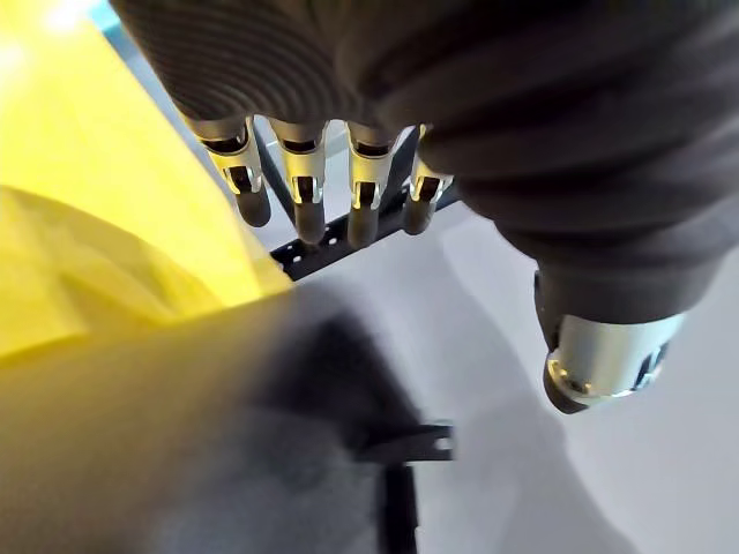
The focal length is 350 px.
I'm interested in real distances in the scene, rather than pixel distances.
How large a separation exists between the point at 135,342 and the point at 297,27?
0.100 meters

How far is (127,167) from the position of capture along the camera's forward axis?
166 mm

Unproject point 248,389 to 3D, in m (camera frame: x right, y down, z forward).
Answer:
(-0.031, 0.024, 0.084)

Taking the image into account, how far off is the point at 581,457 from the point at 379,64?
27.08 inches

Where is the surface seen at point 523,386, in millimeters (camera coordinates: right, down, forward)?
(261, 174, 626)

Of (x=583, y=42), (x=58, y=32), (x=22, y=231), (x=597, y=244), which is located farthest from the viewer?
(x=58, y=32)

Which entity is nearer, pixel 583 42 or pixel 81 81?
pixel 583 42

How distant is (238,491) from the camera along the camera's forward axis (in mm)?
83

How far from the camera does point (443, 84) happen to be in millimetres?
55

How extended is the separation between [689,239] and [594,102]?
3.5 centimetres

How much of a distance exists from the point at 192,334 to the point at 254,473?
0.042 metres

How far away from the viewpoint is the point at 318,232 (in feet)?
0.533

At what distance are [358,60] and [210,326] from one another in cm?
7.1

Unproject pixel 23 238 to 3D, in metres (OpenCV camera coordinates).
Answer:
(-0.101, -0.014, 0.098)

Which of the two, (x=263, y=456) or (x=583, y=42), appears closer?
(x=583, y=42)

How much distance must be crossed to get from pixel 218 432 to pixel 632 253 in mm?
93

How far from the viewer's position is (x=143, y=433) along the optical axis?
61 mm

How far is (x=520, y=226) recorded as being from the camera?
7.5 cm

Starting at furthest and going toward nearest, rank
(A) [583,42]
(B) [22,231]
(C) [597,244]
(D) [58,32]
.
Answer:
(D) [58,32] → (B) [22,231] → (C) [597,244] → (A) [583,42]

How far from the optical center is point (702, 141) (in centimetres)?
5.0

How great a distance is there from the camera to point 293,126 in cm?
10.4

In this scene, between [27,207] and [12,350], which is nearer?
[12,350]

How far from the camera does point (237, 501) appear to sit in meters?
0.082
